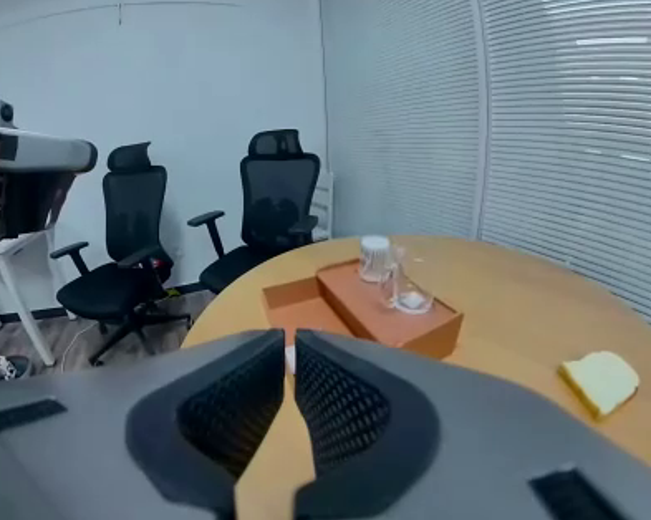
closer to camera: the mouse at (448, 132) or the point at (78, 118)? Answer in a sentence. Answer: I don't see the mouse anywhere in the frame.
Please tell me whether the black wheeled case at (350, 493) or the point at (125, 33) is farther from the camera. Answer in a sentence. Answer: I don't see a black wheeled case.
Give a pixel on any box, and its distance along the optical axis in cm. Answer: (368, 300), 42.3 cm
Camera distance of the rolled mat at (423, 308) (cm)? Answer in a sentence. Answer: This photo doesn't show any rolled mat.
